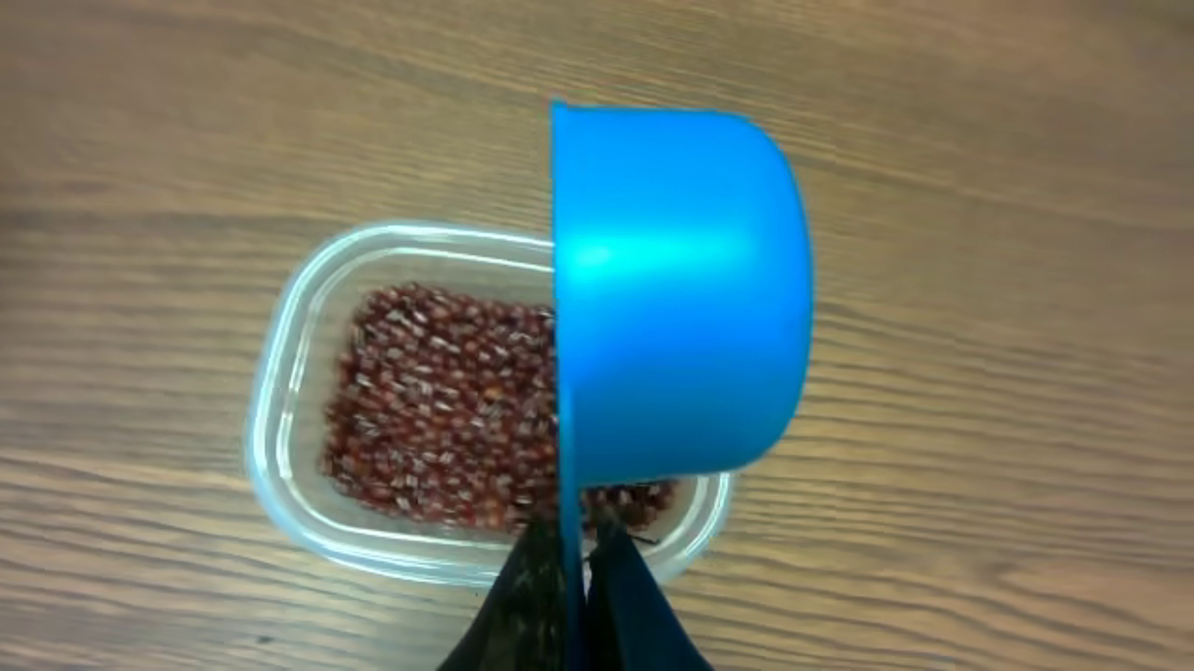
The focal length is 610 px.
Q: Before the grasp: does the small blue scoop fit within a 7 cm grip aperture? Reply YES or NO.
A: YES.
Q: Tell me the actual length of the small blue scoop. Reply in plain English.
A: The true length of the small blue scoop, not its pixel size, is 6.9 cm.
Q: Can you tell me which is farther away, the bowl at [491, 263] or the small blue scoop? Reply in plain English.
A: In terms of distance to the camera, between the bowl at [491, 263] and the small blue scoop the larger belongs to the bowl.
